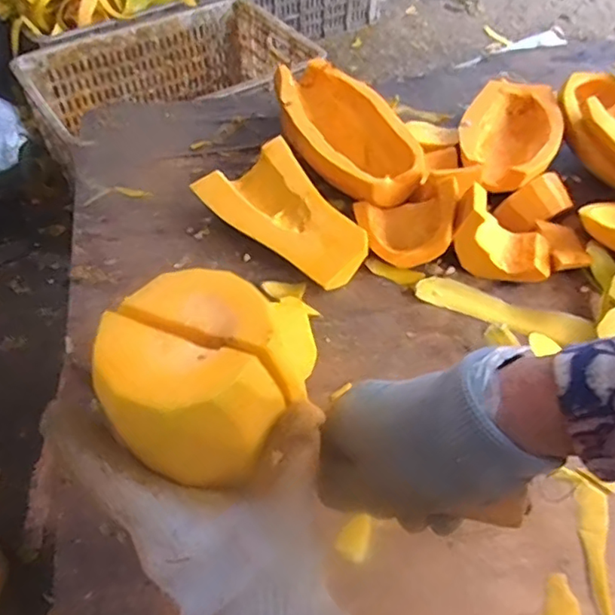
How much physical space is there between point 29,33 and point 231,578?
1273mm

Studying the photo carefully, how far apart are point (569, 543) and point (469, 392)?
27.2 cm

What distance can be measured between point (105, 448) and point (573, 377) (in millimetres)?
208

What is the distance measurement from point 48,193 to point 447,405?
118.0 cm

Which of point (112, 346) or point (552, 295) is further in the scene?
point (552, 295)

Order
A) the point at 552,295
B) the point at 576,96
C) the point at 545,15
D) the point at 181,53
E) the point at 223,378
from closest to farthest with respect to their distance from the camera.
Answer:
the point at 223,378
the point at 552,295
the point at 576,96
the point at 181,53
the point at 545,15

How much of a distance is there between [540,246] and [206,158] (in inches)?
16.50

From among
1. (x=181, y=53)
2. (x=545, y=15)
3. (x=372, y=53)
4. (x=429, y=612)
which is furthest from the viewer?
(x=545, y=15)

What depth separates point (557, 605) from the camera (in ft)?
1.360

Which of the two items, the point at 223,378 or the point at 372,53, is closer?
the point at 223,378

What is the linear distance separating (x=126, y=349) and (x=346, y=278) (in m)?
0.354

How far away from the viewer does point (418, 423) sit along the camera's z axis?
24.9cm

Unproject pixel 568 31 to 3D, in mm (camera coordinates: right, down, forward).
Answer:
(835, -882, 1845)

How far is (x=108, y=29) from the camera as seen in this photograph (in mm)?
1223

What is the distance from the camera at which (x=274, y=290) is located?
596 mm

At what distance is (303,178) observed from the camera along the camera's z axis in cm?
62.4

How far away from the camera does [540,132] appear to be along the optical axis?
0.706 meters

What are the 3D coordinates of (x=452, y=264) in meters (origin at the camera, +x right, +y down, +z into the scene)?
(0.155, -0.046, 0.618)

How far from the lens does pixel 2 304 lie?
3.501 feet

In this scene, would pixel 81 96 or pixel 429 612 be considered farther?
pixel 81 96

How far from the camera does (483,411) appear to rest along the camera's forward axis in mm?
242

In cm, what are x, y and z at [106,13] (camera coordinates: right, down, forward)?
(-43.2, -63.1, 124.3)

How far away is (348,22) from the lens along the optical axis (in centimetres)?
175.8
